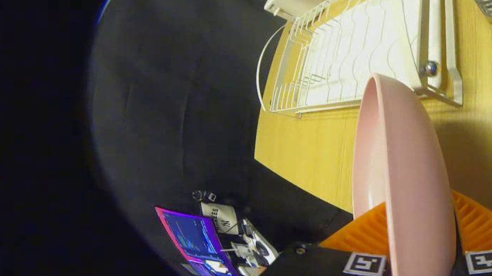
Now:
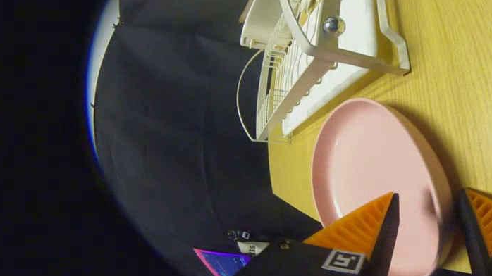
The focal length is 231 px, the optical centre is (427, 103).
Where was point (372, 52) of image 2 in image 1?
[437, 84]
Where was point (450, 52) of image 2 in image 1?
out of view
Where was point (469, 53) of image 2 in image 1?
out of view
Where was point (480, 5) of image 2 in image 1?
out of view
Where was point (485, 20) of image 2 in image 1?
out of view
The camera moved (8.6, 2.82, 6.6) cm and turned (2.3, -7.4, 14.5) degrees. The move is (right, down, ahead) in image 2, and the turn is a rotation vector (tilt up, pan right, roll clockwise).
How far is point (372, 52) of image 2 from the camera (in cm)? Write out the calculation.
In image 1: (437, 84)
Lens distortion: too large to triangulate
Depth by eye: about 20.4 cm
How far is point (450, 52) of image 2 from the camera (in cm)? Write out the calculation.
In image 1: out of view, so can't triangulate
Depth by eye: about 16.0 cm
